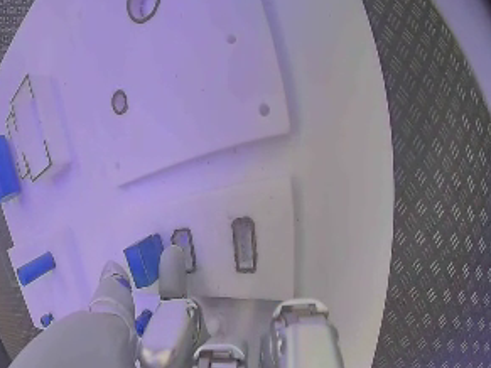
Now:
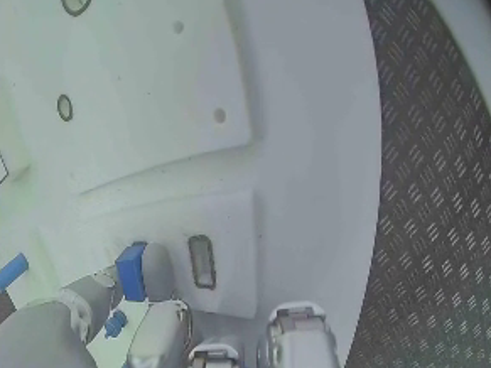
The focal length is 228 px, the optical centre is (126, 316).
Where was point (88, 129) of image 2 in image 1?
[141, 121]
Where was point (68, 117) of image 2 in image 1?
[122, 111]
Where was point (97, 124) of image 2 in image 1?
[150, 116]
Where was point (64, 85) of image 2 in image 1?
[122, 82]
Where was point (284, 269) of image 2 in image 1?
[318, 252]
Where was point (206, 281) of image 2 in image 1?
[247, 264]
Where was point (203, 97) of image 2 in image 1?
[249, 94]
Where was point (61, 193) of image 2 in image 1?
[102, 187]
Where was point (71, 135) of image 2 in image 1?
[122, 128]
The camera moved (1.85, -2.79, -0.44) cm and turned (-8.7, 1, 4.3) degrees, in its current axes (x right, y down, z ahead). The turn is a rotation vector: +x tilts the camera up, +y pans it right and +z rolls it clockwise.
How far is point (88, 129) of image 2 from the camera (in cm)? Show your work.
In image 1: (141, 121)
Lens distortion: too large to triangulate
Estimated depth ≈ 10.1 cm
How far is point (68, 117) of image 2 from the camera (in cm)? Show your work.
In image 1: (122, 111)
Lens distortion: too large to triangulate
Estimated depth ≈ 10.3 cm
